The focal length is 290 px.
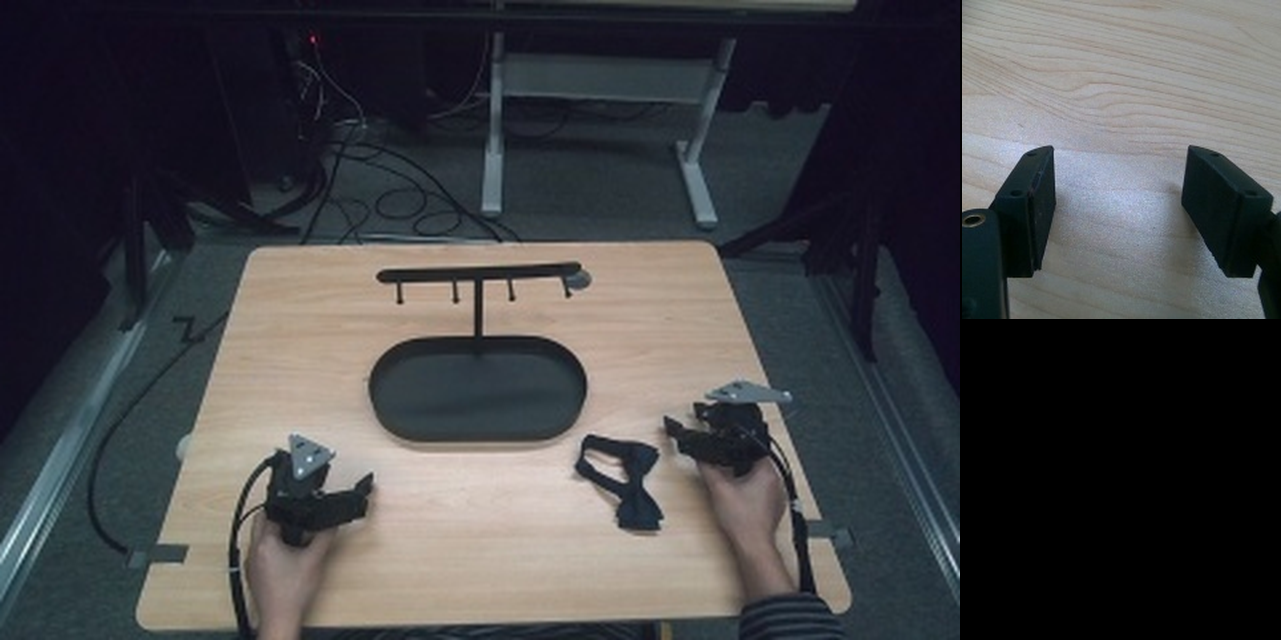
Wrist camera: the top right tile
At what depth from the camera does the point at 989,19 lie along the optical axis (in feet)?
0.515

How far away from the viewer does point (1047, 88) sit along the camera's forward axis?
0.442 feet

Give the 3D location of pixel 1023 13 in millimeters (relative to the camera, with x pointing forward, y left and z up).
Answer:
(161, 56, 84)

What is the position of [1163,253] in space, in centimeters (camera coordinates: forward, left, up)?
(10.3, -1.4, -3.3)

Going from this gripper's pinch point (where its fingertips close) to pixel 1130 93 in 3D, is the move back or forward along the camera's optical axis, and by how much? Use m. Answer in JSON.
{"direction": "forward", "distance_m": 0.024}

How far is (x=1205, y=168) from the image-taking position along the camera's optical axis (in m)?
0.085

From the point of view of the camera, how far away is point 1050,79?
0.138m

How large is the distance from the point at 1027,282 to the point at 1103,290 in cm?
2.5

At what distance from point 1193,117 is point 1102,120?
41 millimetres

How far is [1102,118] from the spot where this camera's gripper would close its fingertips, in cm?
3.0

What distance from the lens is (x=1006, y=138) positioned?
0.392 ft

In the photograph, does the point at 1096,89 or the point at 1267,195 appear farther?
the point at 1096,89

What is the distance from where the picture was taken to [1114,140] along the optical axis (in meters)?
0.123

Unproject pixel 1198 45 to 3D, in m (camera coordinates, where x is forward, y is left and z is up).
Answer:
(0.157, -0.040, 0.060)

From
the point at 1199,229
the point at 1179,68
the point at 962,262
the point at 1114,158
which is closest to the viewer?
the point at 962,262

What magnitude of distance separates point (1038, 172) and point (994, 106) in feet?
0.216

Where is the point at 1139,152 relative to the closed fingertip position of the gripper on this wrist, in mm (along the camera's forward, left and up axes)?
(9, -9, 9)

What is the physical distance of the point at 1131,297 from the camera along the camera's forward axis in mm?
95

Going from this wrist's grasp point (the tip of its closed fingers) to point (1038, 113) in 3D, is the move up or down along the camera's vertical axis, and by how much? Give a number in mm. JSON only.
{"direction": "up", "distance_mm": 27}

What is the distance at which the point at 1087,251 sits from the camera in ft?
0.330

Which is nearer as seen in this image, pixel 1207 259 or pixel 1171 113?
pixel 1207 259

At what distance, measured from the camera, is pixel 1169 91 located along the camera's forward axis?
140 mm

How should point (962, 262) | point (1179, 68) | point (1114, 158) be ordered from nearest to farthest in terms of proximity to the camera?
point (962, 262)
point (1114, 158)
point (1179, 68)

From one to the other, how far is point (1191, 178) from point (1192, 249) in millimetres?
28

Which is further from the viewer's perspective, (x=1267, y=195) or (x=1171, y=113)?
(x=1171, y=113)
